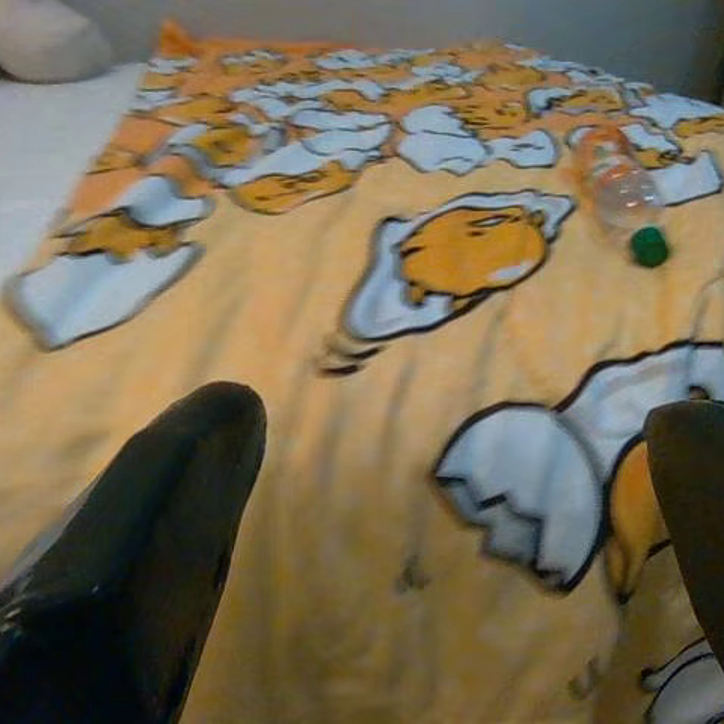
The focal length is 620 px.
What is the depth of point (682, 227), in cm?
49.8
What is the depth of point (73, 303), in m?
0.424
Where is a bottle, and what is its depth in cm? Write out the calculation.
Position in the image: (622, 189)
Edge pixels: (594, 209), (654, 185)
Apparent size = √((654 − 594)² + (209 − 185)²) = 65 px
True size ≈ 5.3 cm
Distance = focal length × true size ÷ apparent size = 620 × 5.3 ÷ 65 = 50.6 cm
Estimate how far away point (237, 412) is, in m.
0.091
